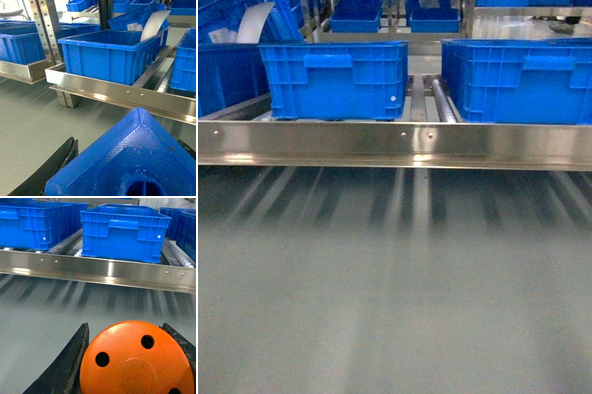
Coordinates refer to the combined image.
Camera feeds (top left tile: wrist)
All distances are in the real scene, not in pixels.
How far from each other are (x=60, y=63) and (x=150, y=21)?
22.41 inches

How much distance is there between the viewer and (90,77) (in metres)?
0.748

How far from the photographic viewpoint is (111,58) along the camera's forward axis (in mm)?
643

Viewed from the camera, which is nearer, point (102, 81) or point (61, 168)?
point (61, 168)

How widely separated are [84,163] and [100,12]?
4.673 feet

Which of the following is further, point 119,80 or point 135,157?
point 119,80

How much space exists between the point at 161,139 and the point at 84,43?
0.645m

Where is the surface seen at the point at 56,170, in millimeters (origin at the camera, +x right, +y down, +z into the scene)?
(-18, 31, 71)

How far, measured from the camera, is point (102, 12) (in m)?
1.310

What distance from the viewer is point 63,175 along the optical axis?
0.062 metres

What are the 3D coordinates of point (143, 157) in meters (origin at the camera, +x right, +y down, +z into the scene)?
(0.017, 0.022, 0.060)

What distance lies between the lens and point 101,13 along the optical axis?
4.280 feet

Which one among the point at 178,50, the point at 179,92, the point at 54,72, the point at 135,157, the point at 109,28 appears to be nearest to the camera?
the point at 135,157

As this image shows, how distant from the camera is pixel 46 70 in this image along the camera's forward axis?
848 mm

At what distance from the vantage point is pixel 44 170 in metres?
0.072

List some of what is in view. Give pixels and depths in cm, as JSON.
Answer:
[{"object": "white sheet", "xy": [151, 25], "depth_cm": 91.4}]

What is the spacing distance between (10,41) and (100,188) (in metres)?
1.041

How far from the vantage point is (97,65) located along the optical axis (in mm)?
693
